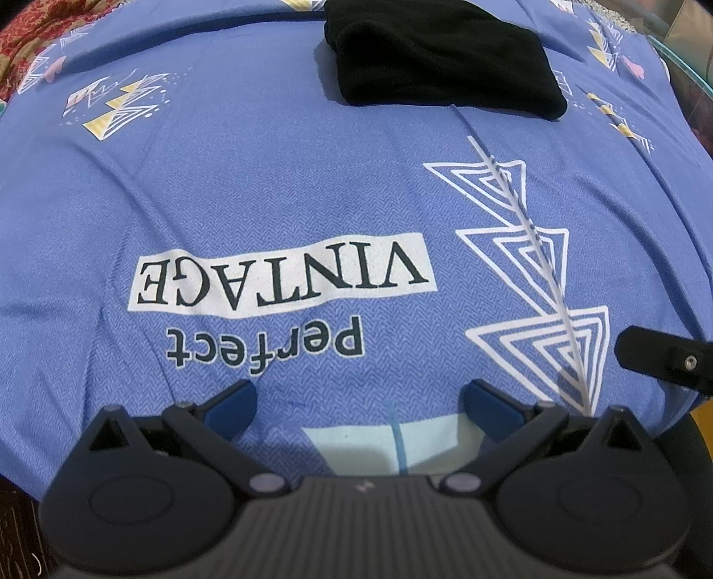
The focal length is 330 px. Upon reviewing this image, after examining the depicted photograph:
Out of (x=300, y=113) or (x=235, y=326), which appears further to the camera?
(x=300, y=113)

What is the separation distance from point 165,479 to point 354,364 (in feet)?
0.306

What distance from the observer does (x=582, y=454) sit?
0.062m

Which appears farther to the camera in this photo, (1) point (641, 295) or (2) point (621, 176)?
(2) point (621, 176)

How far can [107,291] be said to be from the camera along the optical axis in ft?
0.452

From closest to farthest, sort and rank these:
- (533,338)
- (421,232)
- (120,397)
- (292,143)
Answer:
(120,397)
(533,338)
(421,232)
(292,143)

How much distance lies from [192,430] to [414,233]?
139 mm

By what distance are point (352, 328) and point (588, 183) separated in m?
0.206

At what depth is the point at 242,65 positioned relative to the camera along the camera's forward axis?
0.254 m

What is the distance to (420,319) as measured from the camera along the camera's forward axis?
0.151 meters

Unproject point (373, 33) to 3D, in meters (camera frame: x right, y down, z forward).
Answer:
(0.005, -0.201, 0.182)

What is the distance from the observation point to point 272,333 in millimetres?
144

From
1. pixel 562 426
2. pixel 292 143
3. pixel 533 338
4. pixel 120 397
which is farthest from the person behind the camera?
pixel 292 143

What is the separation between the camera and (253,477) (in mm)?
63

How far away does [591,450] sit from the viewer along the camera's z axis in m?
0.062

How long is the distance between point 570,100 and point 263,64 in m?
0.347

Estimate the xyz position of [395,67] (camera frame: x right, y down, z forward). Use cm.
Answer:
(2.3, -18.8, 20.9)

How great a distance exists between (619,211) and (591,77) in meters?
0.394

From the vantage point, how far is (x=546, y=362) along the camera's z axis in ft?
0.475

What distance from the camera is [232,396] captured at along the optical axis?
10.7cm

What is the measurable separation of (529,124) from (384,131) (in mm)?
135

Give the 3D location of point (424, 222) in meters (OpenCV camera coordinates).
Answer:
(0.031, -0.047, 0.175)

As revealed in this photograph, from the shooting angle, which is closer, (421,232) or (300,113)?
(421,232)
